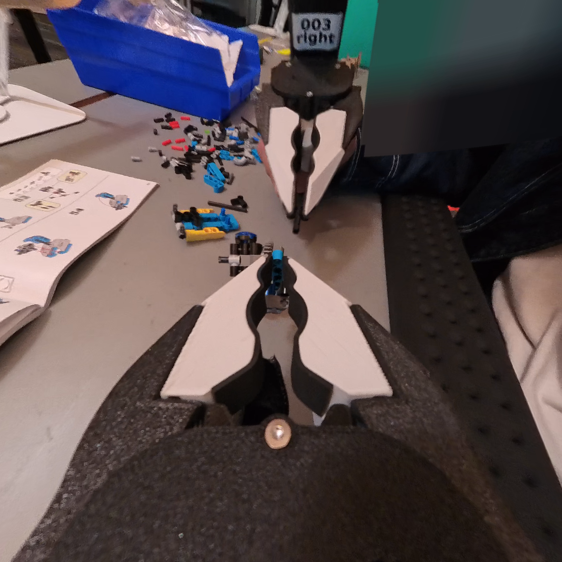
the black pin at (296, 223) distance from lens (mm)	174
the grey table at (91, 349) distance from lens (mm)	166
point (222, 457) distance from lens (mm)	48
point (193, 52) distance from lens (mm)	355
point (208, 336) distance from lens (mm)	80
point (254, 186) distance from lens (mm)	327
